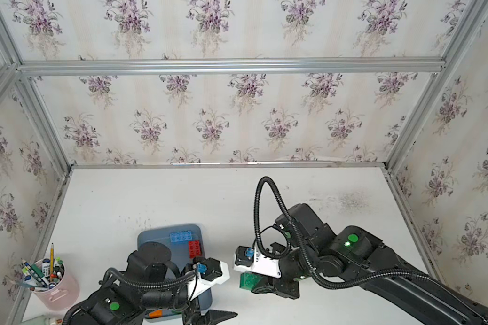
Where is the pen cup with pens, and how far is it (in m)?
(52, 284), 0.821 m
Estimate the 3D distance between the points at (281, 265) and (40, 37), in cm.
86.1
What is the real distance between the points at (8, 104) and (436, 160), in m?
1.278
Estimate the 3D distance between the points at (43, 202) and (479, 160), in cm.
129.3
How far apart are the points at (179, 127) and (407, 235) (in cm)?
80.7
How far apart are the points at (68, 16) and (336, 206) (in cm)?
95.2
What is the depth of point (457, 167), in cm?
97.8
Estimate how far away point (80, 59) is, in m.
0.975
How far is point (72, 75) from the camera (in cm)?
101.4
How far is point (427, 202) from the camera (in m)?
1.099
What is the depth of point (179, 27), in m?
0.922
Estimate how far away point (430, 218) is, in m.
1.090
